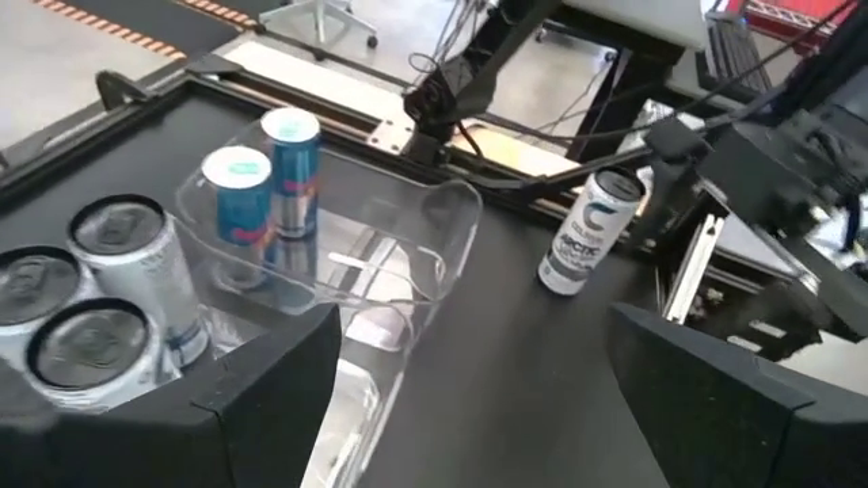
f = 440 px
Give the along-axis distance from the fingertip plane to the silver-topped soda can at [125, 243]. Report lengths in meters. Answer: Around 0.162m.
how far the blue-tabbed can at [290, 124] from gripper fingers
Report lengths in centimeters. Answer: Around 37.2cm.
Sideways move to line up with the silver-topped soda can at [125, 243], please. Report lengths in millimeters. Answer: 208mm left.
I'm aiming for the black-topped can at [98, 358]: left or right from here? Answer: Left.
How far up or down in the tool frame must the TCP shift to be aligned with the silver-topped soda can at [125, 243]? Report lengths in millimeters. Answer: 35mm down.
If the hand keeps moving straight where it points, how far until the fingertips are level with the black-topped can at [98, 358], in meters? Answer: Around 0.088m.
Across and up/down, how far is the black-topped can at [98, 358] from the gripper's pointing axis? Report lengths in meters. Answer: 0.181m left, 0.071m down.
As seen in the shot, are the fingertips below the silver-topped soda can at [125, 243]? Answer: Yes.
